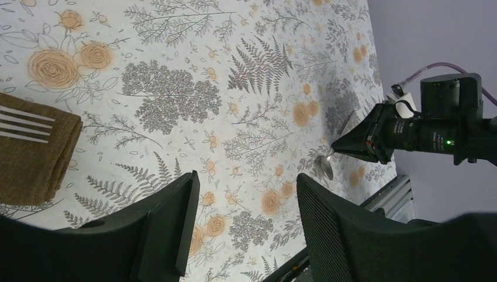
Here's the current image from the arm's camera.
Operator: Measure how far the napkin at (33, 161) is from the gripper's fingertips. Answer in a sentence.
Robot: Right now, the napkin is 19.0 cm from the gripper tips.
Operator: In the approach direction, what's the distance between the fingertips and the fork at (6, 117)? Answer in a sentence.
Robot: The axial distance from the jaws to the fork at (6, 117) is 6.6 cm.
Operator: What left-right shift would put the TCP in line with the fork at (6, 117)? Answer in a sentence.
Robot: Compared with the fingertips, the fork at (6, 117) sits off to the side by 19.8 cm to the left.
